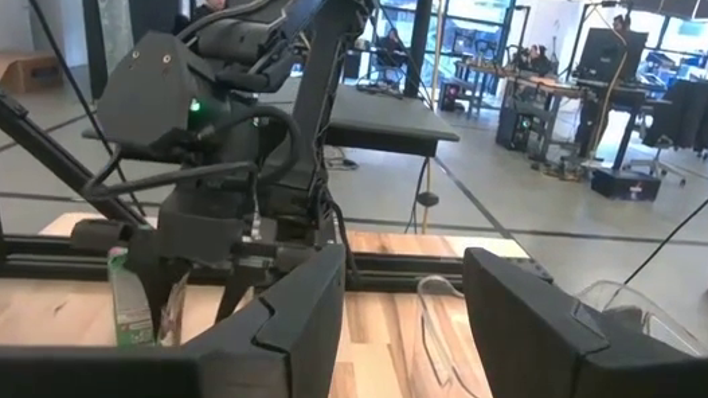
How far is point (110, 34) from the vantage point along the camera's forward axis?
4.74 meters

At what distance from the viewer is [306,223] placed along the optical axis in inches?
21.34

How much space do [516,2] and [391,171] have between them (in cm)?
264.3

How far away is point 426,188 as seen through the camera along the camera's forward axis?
1.29 m

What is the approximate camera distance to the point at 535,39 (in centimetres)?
480.0

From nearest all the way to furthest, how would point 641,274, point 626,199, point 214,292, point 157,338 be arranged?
point 157,338 < point 214,292 < point 641,274 < point 626,199

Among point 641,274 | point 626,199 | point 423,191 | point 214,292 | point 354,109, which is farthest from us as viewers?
point 626,199

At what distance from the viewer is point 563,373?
0.201ft

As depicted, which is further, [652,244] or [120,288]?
[652,244]

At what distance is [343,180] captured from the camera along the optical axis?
11.175 ft

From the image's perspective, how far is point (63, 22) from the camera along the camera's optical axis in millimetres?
4526

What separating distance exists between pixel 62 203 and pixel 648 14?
18.260 feet

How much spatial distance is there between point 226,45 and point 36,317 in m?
0.37

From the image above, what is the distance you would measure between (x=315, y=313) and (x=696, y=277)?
3.33 metres

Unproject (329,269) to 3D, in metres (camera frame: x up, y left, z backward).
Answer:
(-0.014, 0.005, -0.090)

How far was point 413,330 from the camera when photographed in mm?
528

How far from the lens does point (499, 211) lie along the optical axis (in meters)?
3.25

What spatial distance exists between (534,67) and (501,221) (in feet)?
8.07

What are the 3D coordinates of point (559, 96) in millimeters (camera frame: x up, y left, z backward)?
(1073, -2149, -4412)

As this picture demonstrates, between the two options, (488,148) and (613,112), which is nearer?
(613,112)

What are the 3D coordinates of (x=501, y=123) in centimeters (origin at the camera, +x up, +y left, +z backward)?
(89.2, -173.8, -501.4)

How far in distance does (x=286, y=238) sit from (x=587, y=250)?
9.129ft
